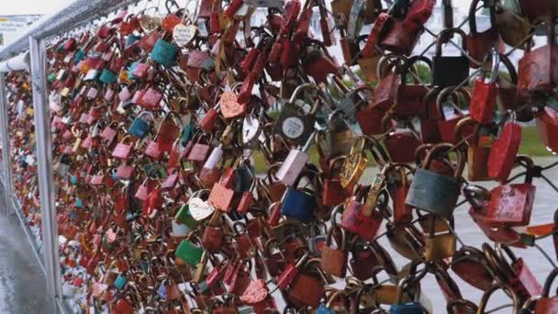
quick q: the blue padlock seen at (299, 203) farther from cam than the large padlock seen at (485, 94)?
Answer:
yes
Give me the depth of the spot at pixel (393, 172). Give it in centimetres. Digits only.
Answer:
129.1
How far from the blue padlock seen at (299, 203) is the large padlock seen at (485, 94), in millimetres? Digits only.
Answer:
387
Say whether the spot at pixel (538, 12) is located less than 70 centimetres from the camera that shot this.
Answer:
no
